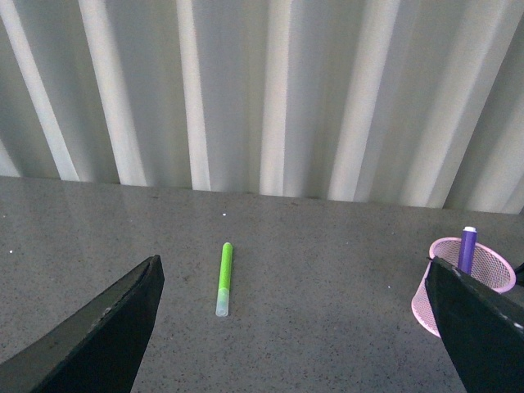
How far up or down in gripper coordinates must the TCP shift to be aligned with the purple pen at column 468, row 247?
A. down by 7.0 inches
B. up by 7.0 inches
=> A. down by 7.0 inches
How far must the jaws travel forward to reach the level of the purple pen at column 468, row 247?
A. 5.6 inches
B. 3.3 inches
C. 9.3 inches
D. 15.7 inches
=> C. 9.3 inches
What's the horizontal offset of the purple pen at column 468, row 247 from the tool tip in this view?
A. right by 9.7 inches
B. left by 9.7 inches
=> A. right by 9.7 inches
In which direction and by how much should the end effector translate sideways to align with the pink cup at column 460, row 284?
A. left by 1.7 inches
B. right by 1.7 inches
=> B. right by 1.7 inches
